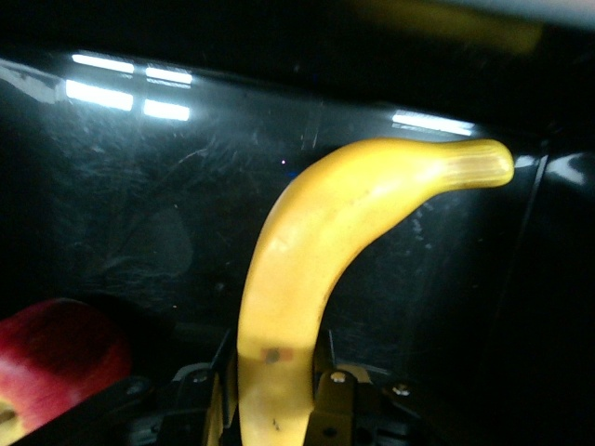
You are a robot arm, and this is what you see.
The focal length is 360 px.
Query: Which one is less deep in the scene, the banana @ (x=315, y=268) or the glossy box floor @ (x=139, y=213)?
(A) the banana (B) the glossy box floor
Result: (A)
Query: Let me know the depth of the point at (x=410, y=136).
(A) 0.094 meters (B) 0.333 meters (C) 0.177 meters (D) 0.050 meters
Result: (C)
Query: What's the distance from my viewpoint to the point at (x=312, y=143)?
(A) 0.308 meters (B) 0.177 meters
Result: (B)
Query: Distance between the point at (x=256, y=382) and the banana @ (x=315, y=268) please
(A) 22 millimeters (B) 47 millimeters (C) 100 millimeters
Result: (B)
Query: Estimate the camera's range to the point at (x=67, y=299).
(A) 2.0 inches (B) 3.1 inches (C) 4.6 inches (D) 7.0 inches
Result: (D)
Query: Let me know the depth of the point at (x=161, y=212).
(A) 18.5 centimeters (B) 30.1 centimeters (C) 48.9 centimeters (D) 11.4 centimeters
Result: (A)
